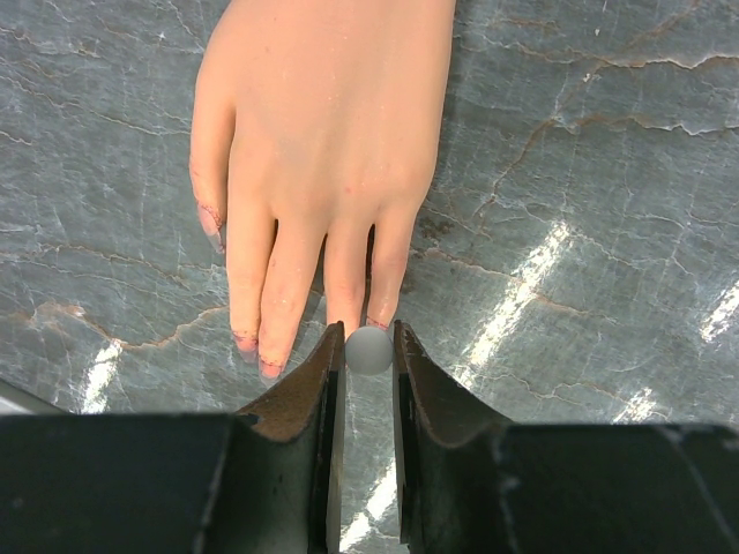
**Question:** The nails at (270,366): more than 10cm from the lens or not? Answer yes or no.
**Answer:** yes

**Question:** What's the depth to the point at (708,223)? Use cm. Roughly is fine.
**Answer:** 17cm

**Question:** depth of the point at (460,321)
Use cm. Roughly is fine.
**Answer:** 19cm

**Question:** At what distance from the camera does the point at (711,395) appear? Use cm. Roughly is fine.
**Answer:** 19cm

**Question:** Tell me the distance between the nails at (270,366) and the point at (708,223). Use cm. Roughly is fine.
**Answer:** 18cm

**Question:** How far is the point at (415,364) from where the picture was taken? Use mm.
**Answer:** 108mm

